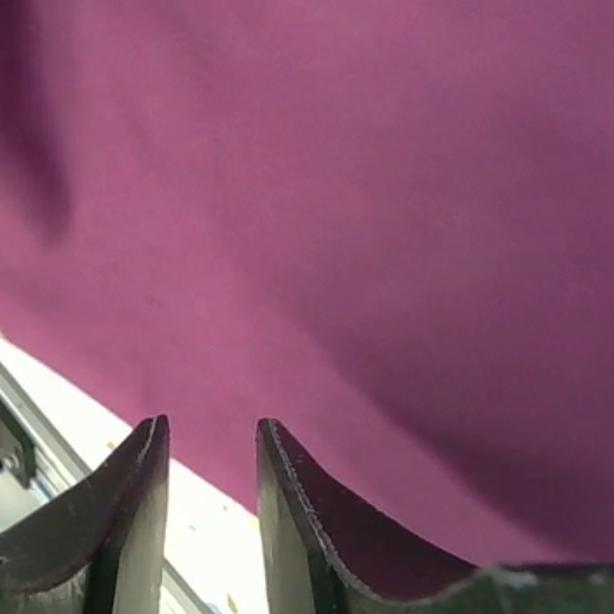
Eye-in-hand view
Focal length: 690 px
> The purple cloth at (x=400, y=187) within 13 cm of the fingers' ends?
yep
